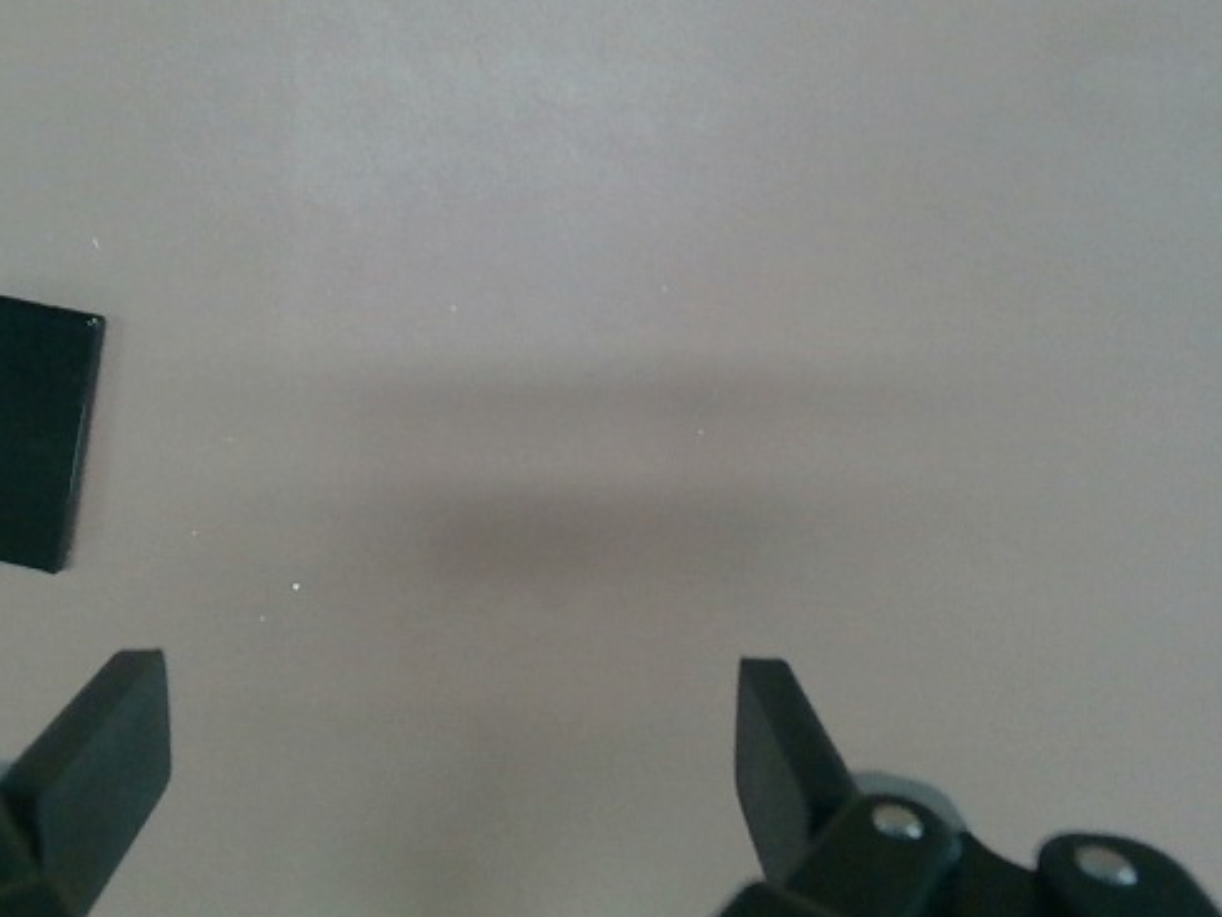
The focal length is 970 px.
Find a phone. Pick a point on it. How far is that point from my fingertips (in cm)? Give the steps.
Where the fingertips would meet: at (463, 680), depth ≈ 16.4 cm
Phone: at (33, 359), depth ≈ 55.9 cm
Ahead = object depth - fingertip depth = 55.9 - 16.4 = 39.5 cm
Right of the fingertips ≈ -27.5 cm
Down from the fingertips ≈ -4.1 cm
Straight-line distance = sqrt(ahead^2 + right^2 + down^2) = sqrt(39.5^2 + (-27.5)^2 + (-4.1)^2) = 48.3 cm
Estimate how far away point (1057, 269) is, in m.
0.554
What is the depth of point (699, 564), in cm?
57.7
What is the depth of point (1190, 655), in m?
0.578
